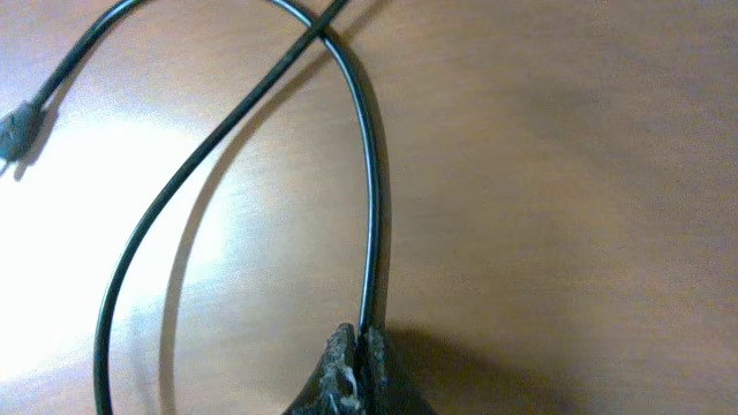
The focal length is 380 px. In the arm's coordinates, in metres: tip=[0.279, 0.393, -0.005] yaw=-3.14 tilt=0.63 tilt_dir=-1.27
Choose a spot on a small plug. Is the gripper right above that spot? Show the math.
Small plug: pixel (21, 121)
Spot straight below the gripper: (369, 340)
Offset right in the picture: about -0.131 m
Offset up in the picture: about 0.071 m
Picture right, in the arm's axes = (cos(yaw), sin(yaw)) = (cos(-3.14), sin(-3.14)) = (-1.000, -0.002)
Picture up, in the arm's axes = (-sin(yaw), cos(yaw)) = (0.002, -1.000)
Move = offset right * picture right + offset up * picture up = -0.131 * (-1.000, -0.002) + 0.071 * (0.002, -1.000) = (0.131, -0.071) m
Target = tip + move = (0.279, 0.393) + (0.131, -0.071) = (0.410, 0.322) m
Distance to move = sqrt(0.131^2 + (-0.071)^2) = 0.149 m
Lined up (within 0.02 m)? 0.149 >= 0.02, so no
